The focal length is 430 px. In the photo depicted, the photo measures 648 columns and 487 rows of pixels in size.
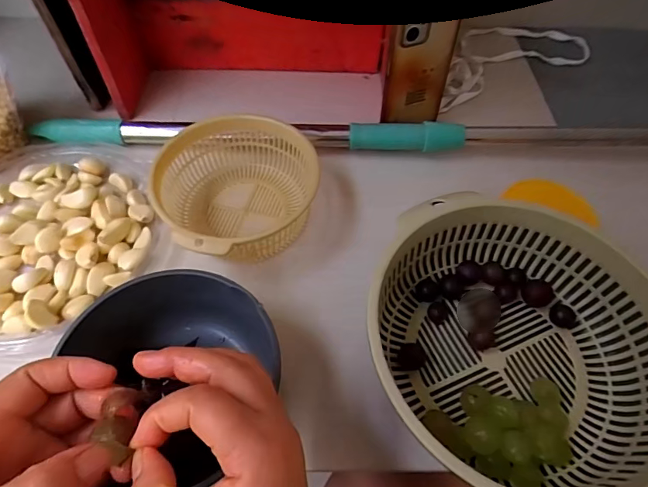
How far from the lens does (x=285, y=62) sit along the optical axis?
0.58 metres

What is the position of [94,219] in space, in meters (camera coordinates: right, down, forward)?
(-0.227, -0.024, 0.427)

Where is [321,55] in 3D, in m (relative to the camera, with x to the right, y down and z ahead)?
(-0.004, -0.246, 0.564)

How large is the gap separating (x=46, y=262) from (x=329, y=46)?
0.41 metres

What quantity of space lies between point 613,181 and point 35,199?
713mm

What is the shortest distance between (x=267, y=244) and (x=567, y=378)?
0.28m

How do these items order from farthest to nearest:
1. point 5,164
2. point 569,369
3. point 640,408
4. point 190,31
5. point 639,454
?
point 190,31, point 5,164, point 569,369, point 640,408, point 639,454

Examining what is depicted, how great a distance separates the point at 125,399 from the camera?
0.22 meters

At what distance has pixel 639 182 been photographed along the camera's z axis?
22.09 inches

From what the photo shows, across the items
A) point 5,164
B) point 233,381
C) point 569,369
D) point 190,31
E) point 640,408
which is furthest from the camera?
point 190,31

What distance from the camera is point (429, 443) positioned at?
26.2 centimetres

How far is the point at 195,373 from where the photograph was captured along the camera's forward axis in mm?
228

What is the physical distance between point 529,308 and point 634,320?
77mm

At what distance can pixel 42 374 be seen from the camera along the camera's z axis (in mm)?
228

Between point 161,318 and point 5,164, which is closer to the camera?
point 161,318

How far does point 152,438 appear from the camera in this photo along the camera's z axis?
0.21 m

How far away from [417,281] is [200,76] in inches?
15.75

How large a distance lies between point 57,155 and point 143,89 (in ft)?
0.47

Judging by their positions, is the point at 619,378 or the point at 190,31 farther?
the point at 190,31

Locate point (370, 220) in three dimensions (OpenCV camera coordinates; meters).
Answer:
(0.048, -0.023, 0.442)

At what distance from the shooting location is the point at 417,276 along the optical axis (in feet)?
1.31

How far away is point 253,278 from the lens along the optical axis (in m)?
0.41

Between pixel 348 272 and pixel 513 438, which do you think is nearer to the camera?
pixel 513 438
